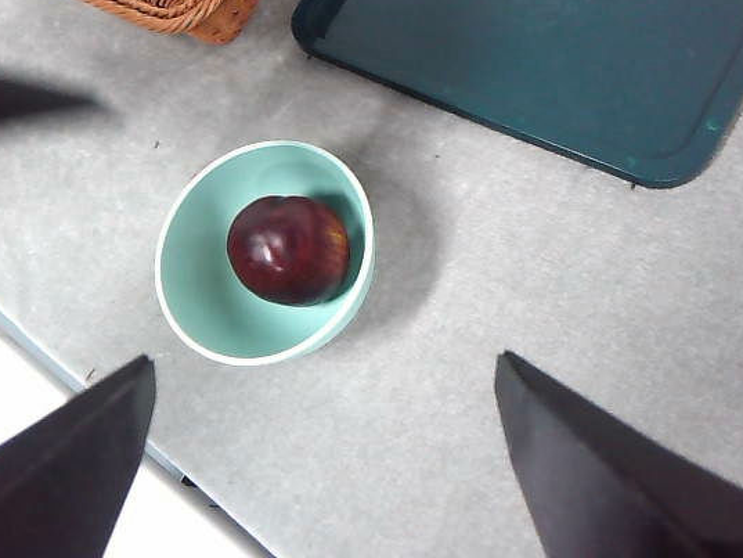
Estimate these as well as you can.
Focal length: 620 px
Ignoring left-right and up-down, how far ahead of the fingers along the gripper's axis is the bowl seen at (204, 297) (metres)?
Approximately 0.194 m.
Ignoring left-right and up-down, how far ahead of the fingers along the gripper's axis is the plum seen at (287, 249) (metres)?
Approximately 0.177 m.
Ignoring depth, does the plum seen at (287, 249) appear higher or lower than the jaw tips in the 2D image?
Higher.
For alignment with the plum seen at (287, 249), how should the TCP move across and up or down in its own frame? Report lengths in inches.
Left by 0.8 in / down by 2.0 in.
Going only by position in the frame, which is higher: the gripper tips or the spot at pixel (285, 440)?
The gripper tips.
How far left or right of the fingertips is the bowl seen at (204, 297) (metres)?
Left by 0.065 m.
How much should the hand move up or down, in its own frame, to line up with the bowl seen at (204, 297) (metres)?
Down by 0.085 m.
